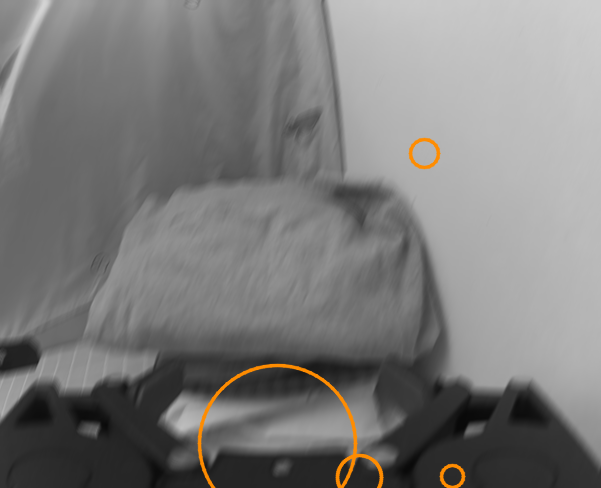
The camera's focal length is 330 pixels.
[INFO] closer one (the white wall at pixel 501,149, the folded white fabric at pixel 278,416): The white wall
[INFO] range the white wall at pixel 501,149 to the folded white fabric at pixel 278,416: 31 cm
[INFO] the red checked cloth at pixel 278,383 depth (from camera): 27 cm
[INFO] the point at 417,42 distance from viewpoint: 22 cm
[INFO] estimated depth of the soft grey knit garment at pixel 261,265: 29 cm
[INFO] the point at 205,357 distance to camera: 28 cm
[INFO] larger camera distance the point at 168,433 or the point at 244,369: The point at 244,369
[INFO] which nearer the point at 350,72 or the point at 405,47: The point at 405,47
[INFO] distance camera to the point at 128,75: 38 cm
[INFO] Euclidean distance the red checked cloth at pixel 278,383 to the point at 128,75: 43 cm
